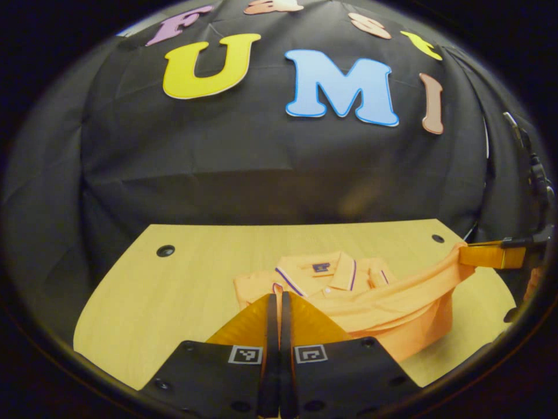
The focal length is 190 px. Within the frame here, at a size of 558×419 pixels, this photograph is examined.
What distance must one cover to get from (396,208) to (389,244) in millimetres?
200

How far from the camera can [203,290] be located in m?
0.330

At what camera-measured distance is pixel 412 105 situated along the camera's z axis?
15.12 inches

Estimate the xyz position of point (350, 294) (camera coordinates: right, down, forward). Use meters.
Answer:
(0.140, 0.186, 0.309)

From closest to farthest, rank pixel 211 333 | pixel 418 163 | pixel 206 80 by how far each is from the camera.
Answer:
pixel 211 333, pixel 206 80, pixel 418 163

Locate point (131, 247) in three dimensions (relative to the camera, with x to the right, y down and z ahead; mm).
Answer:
(-466, 132, 437)

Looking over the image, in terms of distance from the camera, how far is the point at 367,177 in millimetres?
525

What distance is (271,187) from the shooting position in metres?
0.541

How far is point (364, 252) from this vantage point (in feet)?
1.447

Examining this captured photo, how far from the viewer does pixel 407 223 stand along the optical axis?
571mm

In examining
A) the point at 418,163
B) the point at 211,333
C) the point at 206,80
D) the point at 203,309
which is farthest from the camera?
the point at 418,163

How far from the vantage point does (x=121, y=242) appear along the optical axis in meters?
0.666

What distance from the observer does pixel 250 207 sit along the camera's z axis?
0.573 meters

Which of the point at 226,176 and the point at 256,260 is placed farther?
the point at 226,176

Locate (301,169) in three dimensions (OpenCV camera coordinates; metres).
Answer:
(0.065, -0.131, 0.515)

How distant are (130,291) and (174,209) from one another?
0.366 meters

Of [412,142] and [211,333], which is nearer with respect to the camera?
[211,333]

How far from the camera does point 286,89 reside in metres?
0.418

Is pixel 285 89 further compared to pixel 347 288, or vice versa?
pixel 285 89

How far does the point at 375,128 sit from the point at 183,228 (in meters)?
0.699

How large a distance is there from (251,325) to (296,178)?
0.478 m

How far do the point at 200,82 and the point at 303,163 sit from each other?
17.13 inches

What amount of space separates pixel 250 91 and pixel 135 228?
29.49 inches
